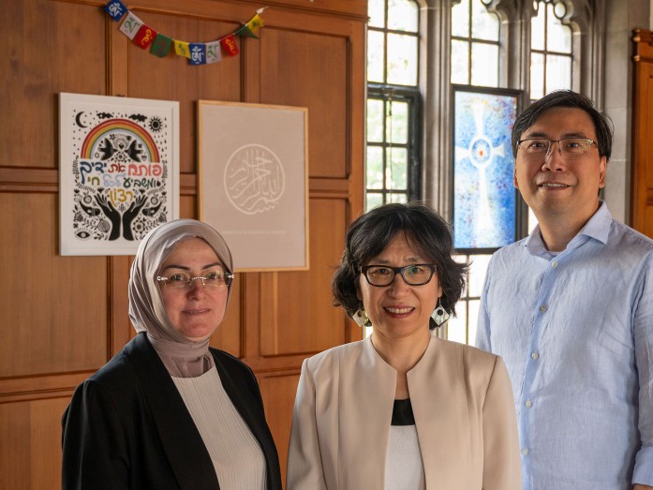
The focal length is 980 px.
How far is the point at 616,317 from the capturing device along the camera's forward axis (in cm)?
205

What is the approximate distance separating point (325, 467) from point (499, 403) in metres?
0.36

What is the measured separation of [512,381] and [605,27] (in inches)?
163

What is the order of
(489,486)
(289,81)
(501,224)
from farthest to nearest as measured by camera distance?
(501,224)
(289,81)
(489,486)

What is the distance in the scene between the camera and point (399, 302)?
188 centimetres

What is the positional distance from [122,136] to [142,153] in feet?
0.36

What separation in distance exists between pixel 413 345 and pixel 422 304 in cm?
9

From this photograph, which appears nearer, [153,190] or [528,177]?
[528,177]

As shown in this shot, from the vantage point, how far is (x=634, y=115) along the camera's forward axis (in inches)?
225

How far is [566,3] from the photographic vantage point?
18.9 ft

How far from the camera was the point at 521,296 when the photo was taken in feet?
7.35

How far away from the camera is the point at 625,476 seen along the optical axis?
2.06 m

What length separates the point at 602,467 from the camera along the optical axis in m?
2.05

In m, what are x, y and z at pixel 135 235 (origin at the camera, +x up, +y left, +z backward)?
(0.04, 0.79, -4.11)

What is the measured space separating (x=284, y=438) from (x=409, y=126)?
179 centimetres

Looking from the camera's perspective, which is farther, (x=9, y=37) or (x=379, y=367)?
(x=9, y=37)

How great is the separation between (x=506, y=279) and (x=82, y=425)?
102 cm

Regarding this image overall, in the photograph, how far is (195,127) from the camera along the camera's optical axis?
427 centimetres

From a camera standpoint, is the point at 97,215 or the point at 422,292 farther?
the point at 97,215

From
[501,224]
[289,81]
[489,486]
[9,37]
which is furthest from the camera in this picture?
[501,224]

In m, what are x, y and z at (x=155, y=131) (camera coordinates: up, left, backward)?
(0.47, 0.71, -4.15)

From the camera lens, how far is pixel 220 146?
4.32 meters

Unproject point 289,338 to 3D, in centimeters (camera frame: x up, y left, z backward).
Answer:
(-43, 17, -455)
